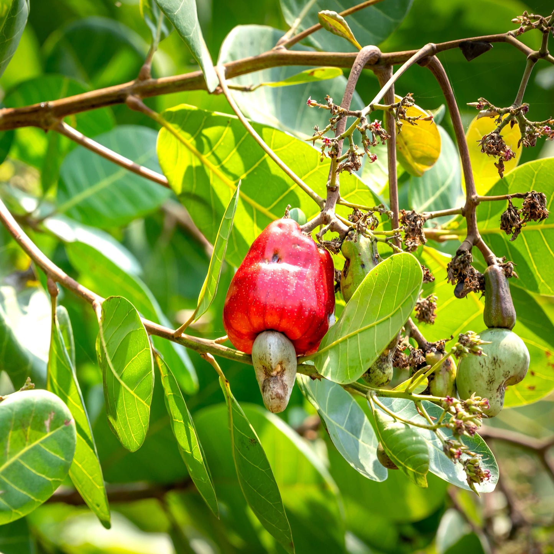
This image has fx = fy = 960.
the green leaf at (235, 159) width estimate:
8.2 cm.
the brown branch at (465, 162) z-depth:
49.2 cm.
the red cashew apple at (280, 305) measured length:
8.8 cm.
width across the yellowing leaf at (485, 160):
3.3 cm.
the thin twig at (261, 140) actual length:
9.4 cm.
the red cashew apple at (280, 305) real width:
5.1 cm.
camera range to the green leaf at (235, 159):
56.7 cm.
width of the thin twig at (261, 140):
0.3 cm.
